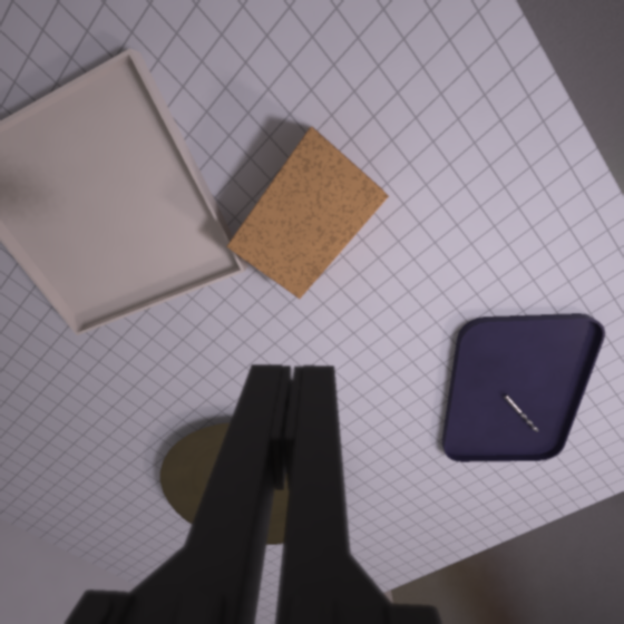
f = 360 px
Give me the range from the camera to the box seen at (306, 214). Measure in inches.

It's 10.8 in away.

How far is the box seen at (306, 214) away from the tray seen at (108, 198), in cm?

approx 18.0 cm

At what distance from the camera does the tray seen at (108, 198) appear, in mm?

Depth: 313 mm.

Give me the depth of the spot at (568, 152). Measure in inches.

Looks like 11.3 in.

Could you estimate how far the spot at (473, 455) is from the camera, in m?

0.442 m.

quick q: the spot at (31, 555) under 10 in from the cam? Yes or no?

No

